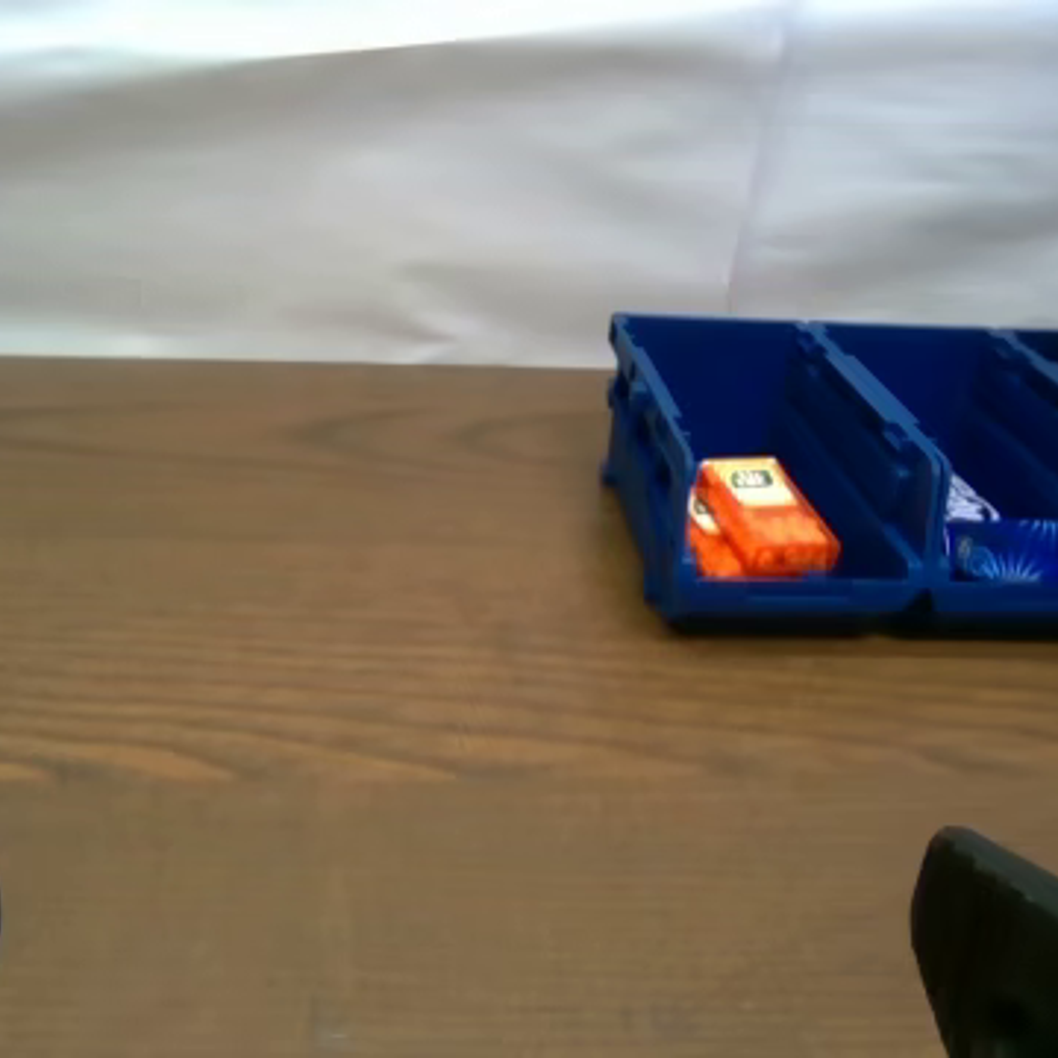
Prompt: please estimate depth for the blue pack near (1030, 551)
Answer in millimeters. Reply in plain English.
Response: The z-distance from the camera to the blue pack near (1030, 551) is 370 mm.

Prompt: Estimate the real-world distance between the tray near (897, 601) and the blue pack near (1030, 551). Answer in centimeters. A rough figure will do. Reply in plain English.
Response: The distance of the tray near (897, 601) from the blue pack near (1030, 551) is about 6 cm.

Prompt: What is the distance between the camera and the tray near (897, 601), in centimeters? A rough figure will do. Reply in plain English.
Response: The camera is separated from the tray near (897, 601) by 37 cm.

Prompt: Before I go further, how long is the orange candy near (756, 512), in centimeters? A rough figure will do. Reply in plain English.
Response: The longest side of the orange candy near (756, 512) is approximately 6 cm.

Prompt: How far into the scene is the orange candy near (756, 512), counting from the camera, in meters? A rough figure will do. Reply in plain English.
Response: The estimated depth of the orange candy near (756, 512) from the camera is 0.38 m.

